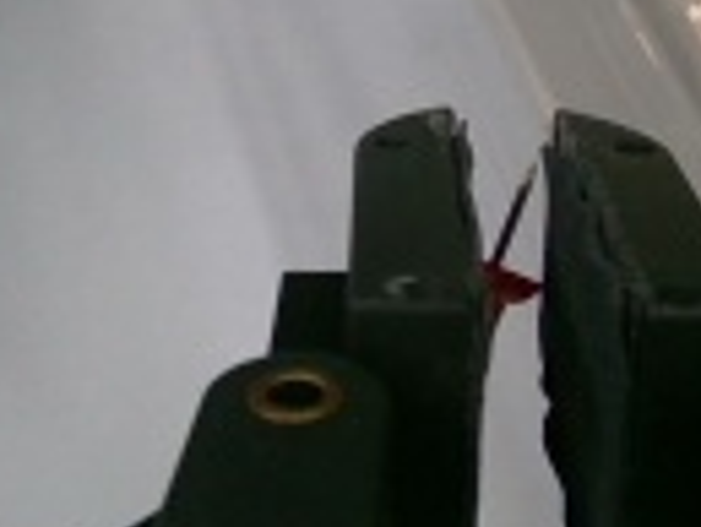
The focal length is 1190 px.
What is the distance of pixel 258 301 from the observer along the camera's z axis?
236mm

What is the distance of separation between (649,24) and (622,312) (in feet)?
0.61

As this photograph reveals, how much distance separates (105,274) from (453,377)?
0.578 feet

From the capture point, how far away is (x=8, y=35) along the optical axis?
10.53 inches

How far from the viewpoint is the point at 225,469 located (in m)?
0.06

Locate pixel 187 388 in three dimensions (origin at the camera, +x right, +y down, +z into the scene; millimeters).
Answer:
(-31, 23, 231)

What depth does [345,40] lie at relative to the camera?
0.26 metres

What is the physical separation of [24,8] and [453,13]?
9.9 cm

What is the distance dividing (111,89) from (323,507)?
0.21 metres

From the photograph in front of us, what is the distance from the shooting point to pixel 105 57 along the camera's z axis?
0.26m

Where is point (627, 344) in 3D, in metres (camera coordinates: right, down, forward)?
(0.017, 0.005, 0.074)

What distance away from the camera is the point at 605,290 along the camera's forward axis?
0.260 ft

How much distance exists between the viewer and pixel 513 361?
22.4cm

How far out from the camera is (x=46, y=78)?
262 mm

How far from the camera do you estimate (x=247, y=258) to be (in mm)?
240

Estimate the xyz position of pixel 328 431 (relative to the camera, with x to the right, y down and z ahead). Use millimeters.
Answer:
(-1, 9, 67)
